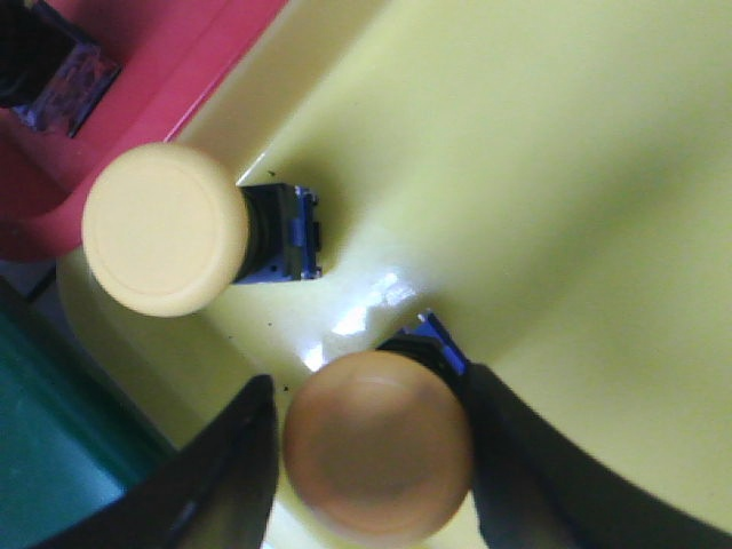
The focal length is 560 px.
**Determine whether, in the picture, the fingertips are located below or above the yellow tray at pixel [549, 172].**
Below.

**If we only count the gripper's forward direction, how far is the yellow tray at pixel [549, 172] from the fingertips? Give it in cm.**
8.5 cm.

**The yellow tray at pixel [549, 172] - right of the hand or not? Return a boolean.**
True

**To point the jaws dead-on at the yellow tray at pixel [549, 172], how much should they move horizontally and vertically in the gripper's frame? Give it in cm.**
5.7 cm right, 3.3 cm up.

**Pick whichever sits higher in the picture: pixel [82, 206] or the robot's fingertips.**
Pixel [82, 206].

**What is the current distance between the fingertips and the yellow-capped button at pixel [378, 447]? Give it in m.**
0.014 m.

